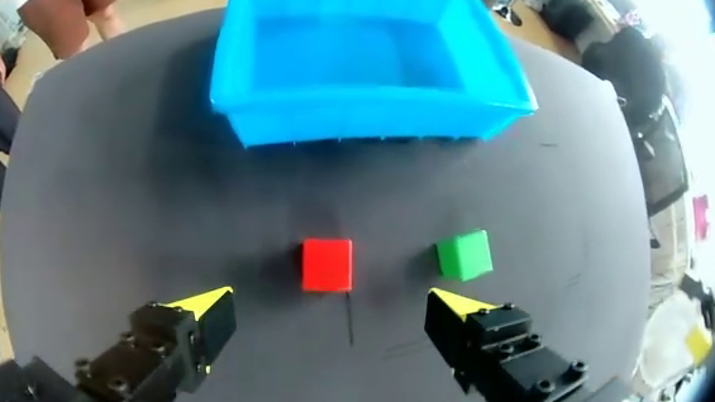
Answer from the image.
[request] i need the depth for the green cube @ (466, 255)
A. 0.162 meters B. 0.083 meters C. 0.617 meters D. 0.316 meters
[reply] A
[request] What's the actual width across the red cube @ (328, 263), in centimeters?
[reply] 3.1 centimeters
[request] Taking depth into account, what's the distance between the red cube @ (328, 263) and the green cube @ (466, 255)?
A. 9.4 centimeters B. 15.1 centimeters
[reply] A
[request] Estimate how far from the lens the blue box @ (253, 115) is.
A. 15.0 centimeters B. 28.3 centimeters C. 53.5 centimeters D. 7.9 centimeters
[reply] A
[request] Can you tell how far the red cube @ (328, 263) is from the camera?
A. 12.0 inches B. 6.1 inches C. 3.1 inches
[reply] B
